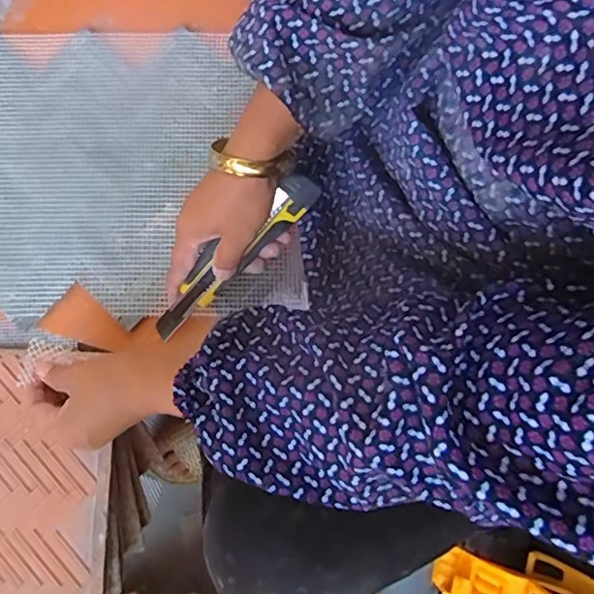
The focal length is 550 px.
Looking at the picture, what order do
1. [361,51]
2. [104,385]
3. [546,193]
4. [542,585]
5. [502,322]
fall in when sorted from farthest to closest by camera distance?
1. [542,585]
2. [104,385]
3. [361,51]
4. [502,322]
5. [546,193]

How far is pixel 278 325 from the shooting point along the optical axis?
0.354m

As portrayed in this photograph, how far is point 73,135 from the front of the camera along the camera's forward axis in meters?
0.474

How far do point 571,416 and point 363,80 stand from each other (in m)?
0.216

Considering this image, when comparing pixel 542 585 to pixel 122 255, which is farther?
pixel 542 585

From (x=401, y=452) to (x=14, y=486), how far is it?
0.449 m

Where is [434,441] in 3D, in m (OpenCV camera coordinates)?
(0.059, 0.063, 0.258)

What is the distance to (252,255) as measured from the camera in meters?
0.423

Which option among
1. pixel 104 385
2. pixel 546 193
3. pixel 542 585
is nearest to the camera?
pixel 546 193

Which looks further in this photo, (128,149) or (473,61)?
(128,149)

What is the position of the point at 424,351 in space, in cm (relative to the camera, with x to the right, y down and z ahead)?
(5.9, 2.5, 27.2)

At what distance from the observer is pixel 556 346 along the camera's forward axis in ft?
0.788

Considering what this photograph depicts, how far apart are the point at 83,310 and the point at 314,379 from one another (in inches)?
9.37

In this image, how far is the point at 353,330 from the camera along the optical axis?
333 mm

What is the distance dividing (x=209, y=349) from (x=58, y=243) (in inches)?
8.18

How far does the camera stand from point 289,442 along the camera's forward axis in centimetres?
33.3

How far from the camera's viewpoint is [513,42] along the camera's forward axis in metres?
0.263

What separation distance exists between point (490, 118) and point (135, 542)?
547 mm

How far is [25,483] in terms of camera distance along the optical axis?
0.555m

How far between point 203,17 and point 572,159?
39.6cm

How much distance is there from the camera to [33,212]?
1.513ft

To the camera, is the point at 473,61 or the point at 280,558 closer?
the point at 473,61

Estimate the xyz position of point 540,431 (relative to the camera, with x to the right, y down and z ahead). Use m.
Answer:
(0.096, 0.053, 0.239)
